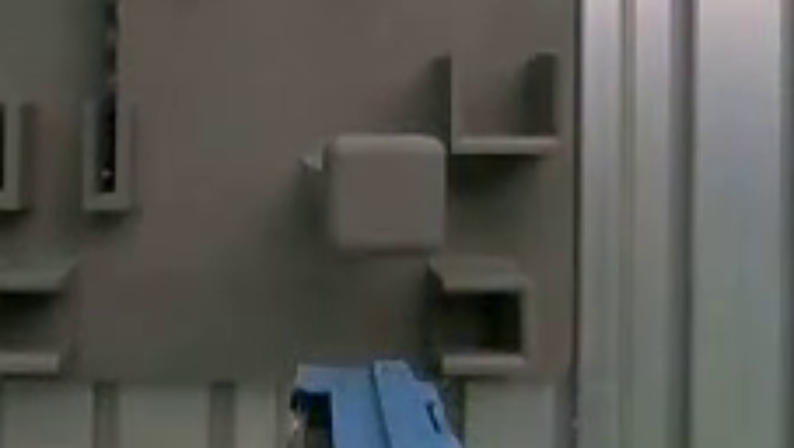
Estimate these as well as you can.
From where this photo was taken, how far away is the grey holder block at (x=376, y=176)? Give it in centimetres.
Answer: It's roughly 33.4 centimetres from the lens.
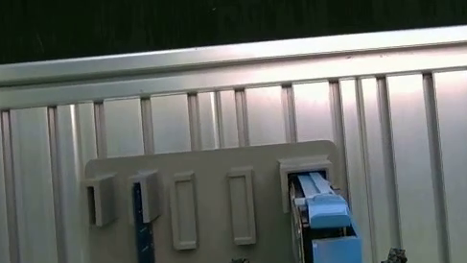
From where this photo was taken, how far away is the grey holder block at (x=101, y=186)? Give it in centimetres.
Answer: It's roughly 28.5 centimetres from the lens.
